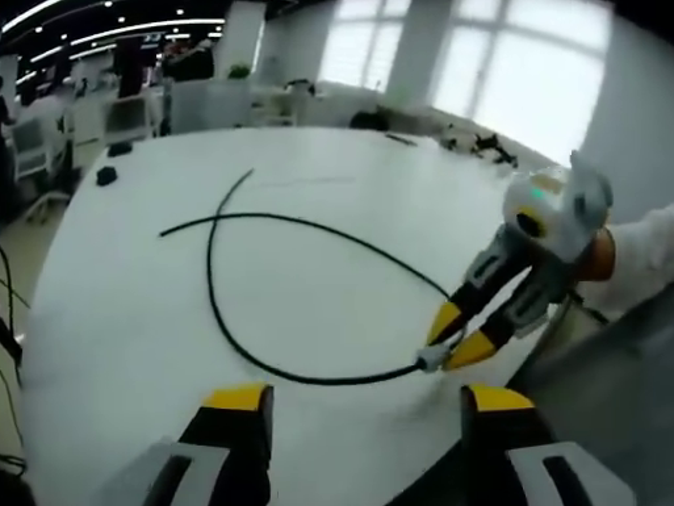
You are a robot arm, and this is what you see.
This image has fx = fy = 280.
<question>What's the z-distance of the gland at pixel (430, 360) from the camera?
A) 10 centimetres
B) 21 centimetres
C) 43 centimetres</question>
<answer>B</answer>
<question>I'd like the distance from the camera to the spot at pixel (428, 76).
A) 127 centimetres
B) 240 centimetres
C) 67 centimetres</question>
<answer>B</answer>
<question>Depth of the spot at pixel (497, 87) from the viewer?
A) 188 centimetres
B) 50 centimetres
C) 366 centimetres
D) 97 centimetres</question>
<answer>A</answer>
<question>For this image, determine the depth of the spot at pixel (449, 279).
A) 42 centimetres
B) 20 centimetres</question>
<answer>A</answer>
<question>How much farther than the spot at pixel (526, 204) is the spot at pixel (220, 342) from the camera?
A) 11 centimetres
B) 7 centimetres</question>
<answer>A</answer>
